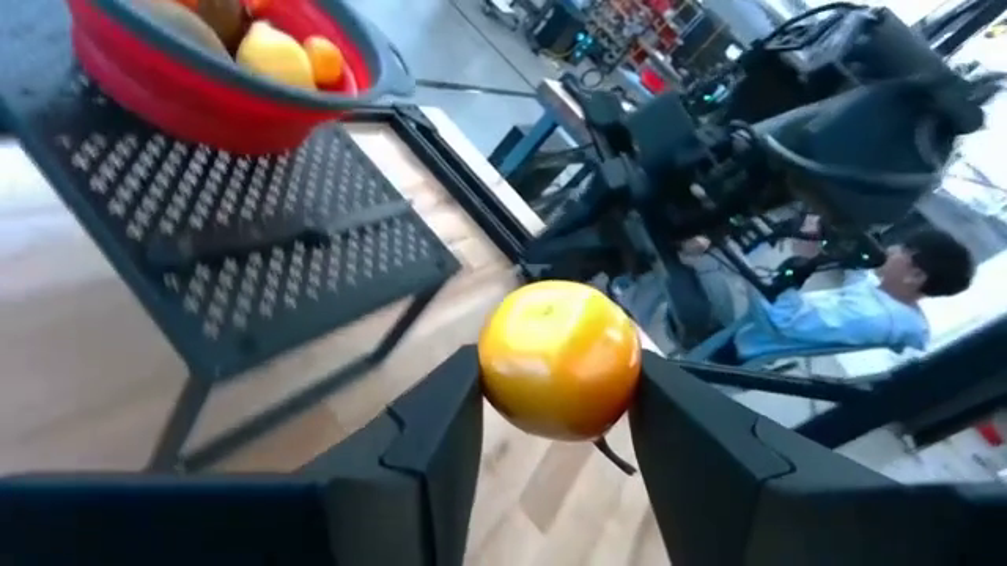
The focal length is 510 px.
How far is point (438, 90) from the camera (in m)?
3.28
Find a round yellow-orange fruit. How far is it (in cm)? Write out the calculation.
Location: (560, 354)
Endpoints: (478, 339), (637, 379)
Size in pixels = √((637 - 478)² + (379 - 339)²) = 164 px
Physical size ≈ 3.0 cm
Distance from the camera = focal length · physical size / size in pixels = 510 · 3.0 / 164 = 9.3 cm
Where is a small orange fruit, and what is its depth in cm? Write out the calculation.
Location: (323, 52)
Endpoints: (317, 36), (334, 83)
Size in pixels = √((334 - 317)² + (83 - 36)²) = 50 px
Physical size ≈ 3.5 cm
Distance from the camera = focal length · physical size / size in pixels = 510 · 3.5 / 50 = 35.7 cm
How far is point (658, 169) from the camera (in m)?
0.29
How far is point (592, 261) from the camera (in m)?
0.35
